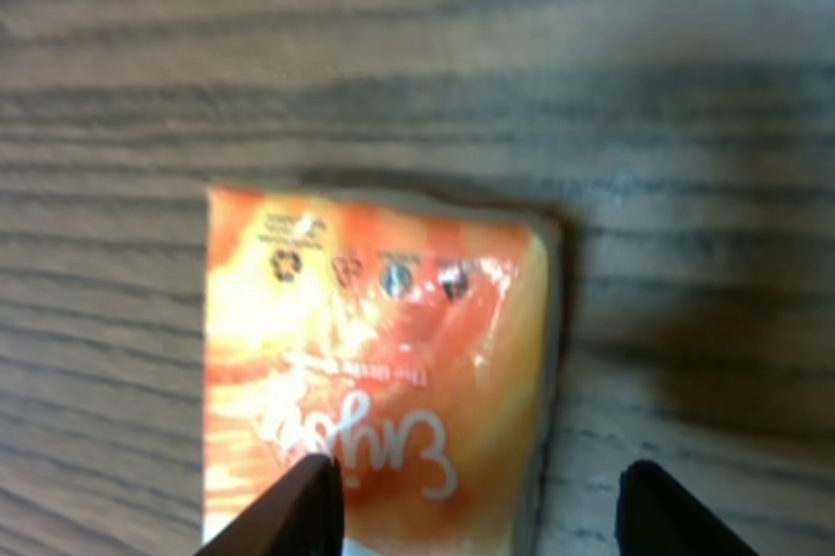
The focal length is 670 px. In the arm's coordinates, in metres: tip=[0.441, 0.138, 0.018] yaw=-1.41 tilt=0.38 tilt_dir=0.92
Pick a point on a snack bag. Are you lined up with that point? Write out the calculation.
Snack bag: pixel (380, 318)
Spot straight below the gripper: (485, 491)
Error right in the image ≈ -0.015 m
Error up in the image ≈ 0.025 m
Image right, in the arm's axes = (cos(yaw), sin(yaw)) = (cos(-1.41), sin(-1.41)) = (0.160, -0.987)
Image up, in the arm's axes = (-sin(yaw), cos(yaw)) = (0.987, 0.160)
Move = error right · image right + error up · image up = -0.015 · (0.160, -0.987) + 0.025 · (0.987, 0.160) = (0.022, 0.019) m
Goal = tip + move = (0.441, 0.138) + (0.022, 0.019) = (0.463, 0.157) m
Distance to move = √(0.022² + 0.019²) = 0.029 m
Lined up (within 0.02 m)? 0.029 ≥ 0.02, so no
